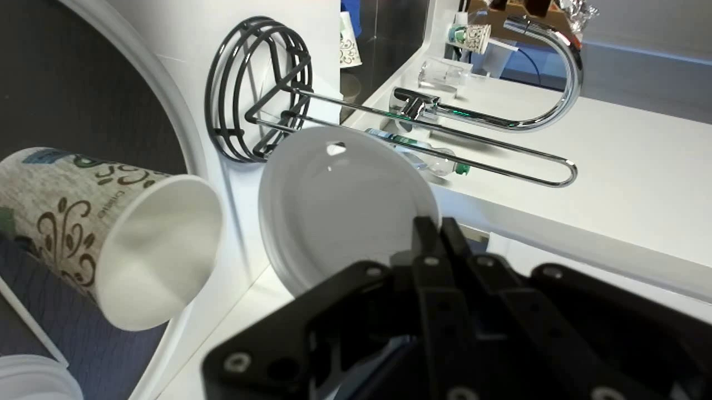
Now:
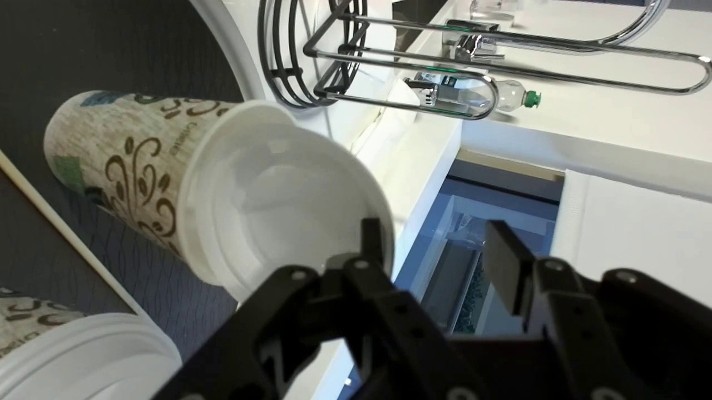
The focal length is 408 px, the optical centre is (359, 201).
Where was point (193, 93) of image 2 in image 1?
[134, 149]
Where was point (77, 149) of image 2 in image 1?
[13, 202]
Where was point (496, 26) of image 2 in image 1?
[437, 99]
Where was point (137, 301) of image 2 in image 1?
[52, 341]
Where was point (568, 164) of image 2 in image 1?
[492, 228]
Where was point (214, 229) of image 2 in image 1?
[130, 282]
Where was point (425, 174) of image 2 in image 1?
hidden
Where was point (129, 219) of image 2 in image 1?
[54, 267]
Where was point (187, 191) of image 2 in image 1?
[108, 251]
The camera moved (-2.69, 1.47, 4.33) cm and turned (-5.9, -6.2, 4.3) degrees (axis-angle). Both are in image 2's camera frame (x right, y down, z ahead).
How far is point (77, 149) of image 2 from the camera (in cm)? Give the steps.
In image 1: (13, 202)
Lens distortion: small
With the camera's turn undone = (13, 202) rotated by (5.9, 6.2, -4.3) degrees = (82, 184)
Disparity in y = 184 - 149 = 35 px
Pixels from centre = 184 - 201 = -17 px
Depth = (focal length * move down - pixels from centre * move ahead) / disparity = (408 * 1.47 - (-17) * 4.33) / 35 = (599.76 - (-73.61)) / 35 = 673.37 / 35 = 19.2 cm
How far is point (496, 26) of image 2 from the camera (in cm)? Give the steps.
In image 1: (437, 99)
Lens distortion: small
With the camera's turn undone = (437, 99) rotated by (5.9, 6.2, -4.3) degrees = (477, 42)
Disparity in x = 477 - 496 = -19 px
Pixels from centre = 477 - 359 = 118 px
Depth = (focal length * move right - pixels from centre * move ahead) / disparity = (408 * (-2.69) - 118 * 4.33) / (-19) = (-1097.52 - 510.94) / (-19) = -1608.46 / (-19) = 84.7 cm
